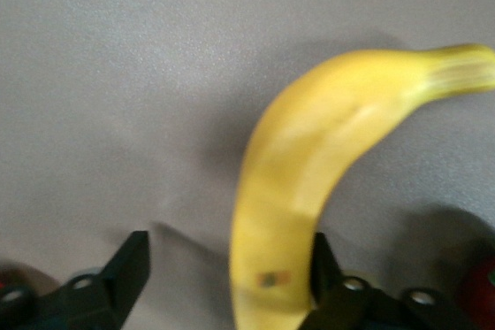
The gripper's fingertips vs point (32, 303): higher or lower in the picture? higher
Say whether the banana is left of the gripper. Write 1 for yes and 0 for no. 0
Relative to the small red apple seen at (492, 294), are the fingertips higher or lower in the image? higher
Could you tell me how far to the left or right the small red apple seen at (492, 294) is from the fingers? right by 4 inches
